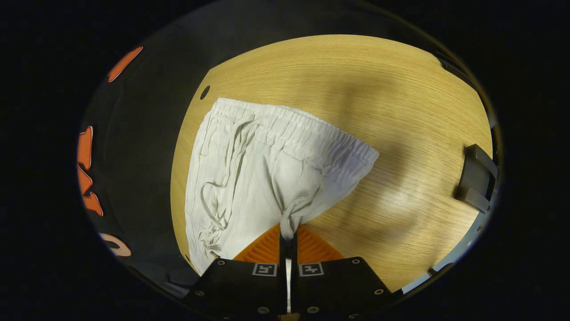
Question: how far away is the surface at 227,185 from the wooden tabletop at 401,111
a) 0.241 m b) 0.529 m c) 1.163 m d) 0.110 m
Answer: a

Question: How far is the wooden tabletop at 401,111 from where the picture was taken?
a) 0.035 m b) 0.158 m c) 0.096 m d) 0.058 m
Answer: c

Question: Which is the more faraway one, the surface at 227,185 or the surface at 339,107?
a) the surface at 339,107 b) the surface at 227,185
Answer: b

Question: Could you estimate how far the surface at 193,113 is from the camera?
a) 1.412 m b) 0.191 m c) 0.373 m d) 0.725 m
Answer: c

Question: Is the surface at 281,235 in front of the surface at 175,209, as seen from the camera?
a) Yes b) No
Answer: a

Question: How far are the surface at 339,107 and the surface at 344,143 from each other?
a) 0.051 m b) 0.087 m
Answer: a

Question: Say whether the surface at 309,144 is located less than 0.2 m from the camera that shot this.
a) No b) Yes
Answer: b

